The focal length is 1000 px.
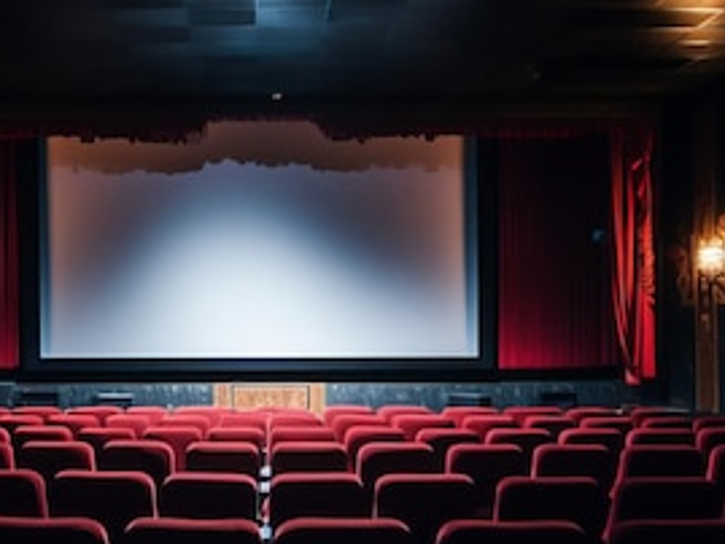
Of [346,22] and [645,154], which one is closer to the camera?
[346,22]

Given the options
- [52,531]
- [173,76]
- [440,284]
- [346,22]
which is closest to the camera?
[52,531]

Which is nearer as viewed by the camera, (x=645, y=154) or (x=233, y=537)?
(x=233, y=537)

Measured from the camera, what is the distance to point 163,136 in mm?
11033

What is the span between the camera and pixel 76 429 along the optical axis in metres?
6.21

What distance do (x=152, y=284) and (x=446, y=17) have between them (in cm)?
493

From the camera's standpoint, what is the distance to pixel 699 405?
11164 mm

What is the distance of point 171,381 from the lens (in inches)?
446

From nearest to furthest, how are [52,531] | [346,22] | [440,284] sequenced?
[52,531] < [346,22] < [440,284]

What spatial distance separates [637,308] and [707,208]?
1.38m

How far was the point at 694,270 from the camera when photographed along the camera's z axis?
37.3ft

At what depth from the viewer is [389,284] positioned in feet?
38.7

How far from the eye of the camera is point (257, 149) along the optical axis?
38.3 ft

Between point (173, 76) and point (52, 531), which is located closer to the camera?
point (52, 531)

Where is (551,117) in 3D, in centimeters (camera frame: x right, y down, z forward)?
(206, -170, 1151)

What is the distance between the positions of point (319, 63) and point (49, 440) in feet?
17.0

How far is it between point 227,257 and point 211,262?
0.20 m

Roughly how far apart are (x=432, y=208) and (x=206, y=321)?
2962mm

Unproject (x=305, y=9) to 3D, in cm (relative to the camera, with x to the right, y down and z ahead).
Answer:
(-46, -205, 803)

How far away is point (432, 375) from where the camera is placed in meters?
11.8

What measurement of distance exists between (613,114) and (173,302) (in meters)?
5.35

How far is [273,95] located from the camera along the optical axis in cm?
1116

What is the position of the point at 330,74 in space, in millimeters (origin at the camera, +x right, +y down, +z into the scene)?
(-338, -1957, 10131)
